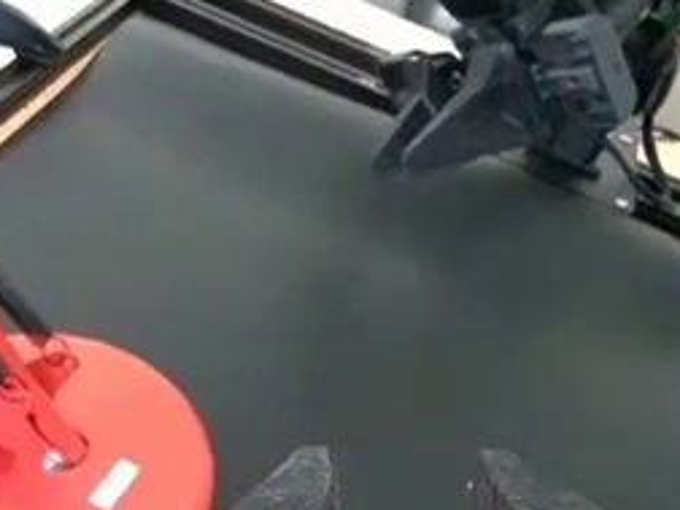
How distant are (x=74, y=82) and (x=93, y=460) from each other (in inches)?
13.34

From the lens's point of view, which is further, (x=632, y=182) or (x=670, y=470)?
(x=632, y=182)

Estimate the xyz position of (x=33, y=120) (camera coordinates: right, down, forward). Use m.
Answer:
(-0.203, -0.088, 0.587)

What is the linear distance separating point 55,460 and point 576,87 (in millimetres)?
321

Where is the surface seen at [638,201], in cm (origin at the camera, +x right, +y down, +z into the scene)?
(24.1, -4.3, 71.7)

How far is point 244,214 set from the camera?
57.9 cm

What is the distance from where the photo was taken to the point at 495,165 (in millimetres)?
715

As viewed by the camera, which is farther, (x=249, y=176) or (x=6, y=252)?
(x=249, y=176)

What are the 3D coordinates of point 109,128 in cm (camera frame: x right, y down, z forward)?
(-15.8, -8.5, 60.6)

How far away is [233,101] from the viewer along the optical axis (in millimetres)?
672

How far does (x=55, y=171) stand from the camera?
557mm

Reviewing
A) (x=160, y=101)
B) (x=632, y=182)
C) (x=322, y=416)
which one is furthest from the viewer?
(x=632, y=182)

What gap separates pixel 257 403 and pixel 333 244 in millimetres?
150

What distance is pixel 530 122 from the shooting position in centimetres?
49.2

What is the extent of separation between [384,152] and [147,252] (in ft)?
0.503

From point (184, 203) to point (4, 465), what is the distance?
0.245 meters

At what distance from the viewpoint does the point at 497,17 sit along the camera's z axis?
1.670 ft

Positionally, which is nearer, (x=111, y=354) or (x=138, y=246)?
(x=111, y=354)

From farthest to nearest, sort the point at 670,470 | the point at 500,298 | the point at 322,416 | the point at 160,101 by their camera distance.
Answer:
the point at 160,101, the point at 500,298, the point at 670,470, the point at 322,416

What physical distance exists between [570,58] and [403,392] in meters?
0.202

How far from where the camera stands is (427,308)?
0.563 meters

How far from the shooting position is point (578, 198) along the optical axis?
717mm

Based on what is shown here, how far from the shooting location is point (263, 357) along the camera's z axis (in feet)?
1.609
